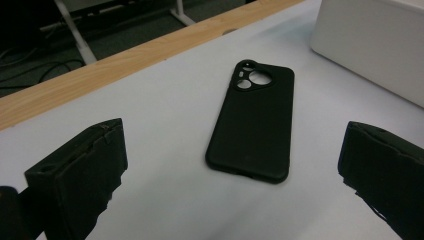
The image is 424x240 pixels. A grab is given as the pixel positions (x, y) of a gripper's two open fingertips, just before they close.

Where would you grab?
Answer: [[217, 105], [296, 119]]

